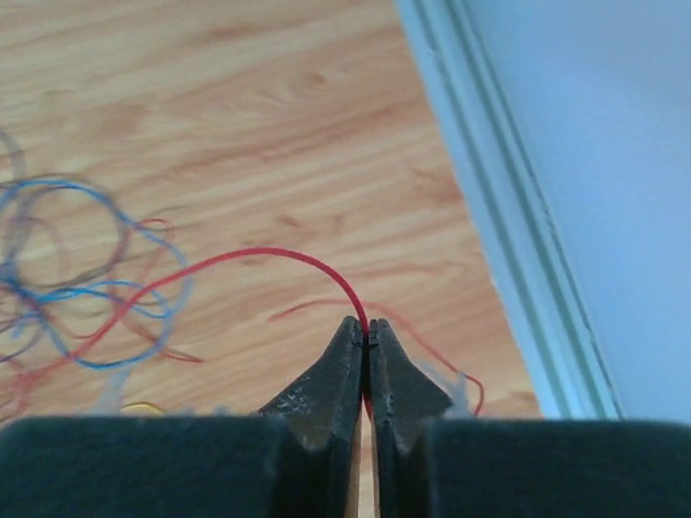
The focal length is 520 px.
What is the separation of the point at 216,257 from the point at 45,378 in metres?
0.153

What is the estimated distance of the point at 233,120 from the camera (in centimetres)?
42.5

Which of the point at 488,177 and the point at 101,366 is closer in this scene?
the point at 101,366

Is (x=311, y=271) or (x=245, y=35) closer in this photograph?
(x=311, y=271)

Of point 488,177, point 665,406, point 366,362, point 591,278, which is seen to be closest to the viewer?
point 366,362

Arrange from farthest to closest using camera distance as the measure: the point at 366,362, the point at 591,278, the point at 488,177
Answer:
1. the point at 488,177
2. the point at 591,278
3. the point at 366,362

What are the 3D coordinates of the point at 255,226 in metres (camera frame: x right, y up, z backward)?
(-0.070, 0.025, -0.409)

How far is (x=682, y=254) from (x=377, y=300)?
0.207 meters

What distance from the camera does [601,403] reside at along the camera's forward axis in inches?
15.50

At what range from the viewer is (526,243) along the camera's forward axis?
1.348ft

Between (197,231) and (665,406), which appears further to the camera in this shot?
(197,231)

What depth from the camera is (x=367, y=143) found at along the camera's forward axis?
42.1 cm

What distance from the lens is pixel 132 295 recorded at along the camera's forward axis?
400 millimetres

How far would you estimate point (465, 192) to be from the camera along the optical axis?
1.356ft

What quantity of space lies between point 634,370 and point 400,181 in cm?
22.8

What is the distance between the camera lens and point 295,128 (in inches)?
16.66

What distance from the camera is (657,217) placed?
0.297 meters

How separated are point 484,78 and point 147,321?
1.138 ft

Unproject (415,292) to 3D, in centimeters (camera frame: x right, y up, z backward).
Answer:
(5.5, -2.6, -39.9)

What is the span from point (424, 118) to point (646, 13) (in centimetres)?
18.8

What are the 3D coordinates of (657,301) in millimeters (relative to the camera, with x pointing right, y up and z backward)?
(202, -28, -320)

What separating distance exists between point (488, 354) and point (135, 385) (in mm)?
267

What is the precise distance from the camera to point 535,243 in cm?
41.2
